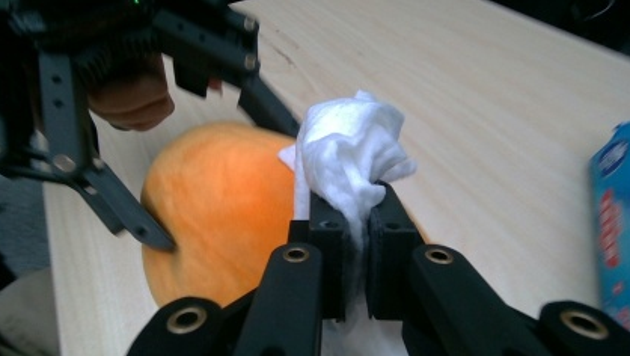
closer: the fruit near 214,207 or the surface at 558,246 ... the fruit near 214,207
Euclidean the wipe near 350,148–the fruit near 214,207 ... 4.8 cm
the surface at 597,208 to the surface at 558,246 straight line ... 3.9 cm
depth to the wipe near 350,148 ... 8.9 cm
distance between the surface at 368,322 and the surface at 273,52 ... 37.6 cm
sensor-to-surface at 597,208 distance ... 22.7 cm
